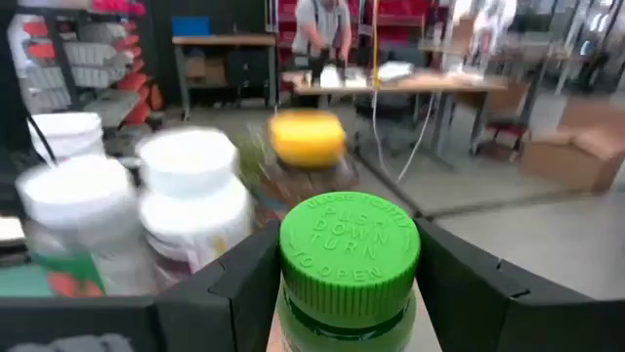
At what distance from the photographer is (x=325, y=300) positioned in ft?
0.274

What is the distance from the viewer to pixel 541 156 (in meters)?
2.678

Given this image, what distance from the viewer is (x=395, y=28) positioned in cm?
397.0

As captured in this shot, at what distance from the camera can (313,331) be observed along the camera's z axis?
0.094 m

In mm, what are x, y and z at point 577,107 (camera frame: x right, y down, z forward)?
(2387, -633, 2833)

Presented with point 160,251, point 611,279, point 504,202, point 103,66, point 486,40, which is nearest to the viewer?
point 160,251

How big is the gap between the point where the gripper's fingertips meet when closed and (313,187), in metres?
0.087

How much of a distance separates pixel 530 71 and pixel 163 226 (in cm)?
360.1

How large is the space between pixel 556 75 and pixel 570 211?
130.63 inches

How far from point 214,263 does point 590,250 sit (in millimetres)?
2462

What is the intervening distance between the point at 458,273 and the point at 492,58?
128.90 inches

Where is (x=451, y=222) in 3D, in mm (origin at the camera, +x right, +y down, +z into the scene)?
(913, 300, 2090)

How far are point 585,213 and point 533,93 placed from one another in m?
1.282

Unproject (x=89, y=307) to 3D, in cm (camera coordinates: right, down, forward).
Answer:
(-2.5, 1.5, 3.5)

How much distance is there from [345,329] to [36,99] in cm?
271.7

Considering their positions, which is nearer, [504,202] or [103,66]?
[103,66]

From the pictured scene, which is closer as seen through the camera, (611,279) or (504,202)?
(611,279)

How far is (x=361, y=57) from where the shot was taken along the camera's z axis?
2.877 m

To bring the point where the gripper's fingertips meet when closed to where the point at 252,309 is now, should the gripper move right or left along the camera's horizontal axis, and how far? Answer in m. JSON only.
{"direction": "left", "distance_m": 0.025}

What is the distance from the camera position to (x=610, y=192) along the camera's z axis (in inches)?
99.32

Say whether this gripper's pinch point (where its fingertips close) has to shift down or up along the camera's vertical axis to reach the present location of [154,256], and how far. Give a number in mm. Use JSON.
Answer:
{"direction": "down", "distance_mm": 31}

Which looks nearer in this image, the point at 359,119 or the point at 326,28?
the point at 326,28

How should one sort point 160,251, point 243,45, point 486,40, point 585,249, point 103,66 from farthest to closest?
point 243,45 > point 486,40 > point 103,66 > point 585,249 > point 160,251

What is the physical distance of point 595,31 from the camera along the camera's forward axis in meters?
4.167

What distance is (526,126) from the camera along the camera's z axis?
300.6 cm

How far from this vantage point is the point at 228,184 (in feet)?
0.610

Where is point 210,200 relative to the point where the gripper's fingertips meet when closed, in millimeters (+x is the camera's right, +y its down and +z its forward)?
(-70, -5, 71)
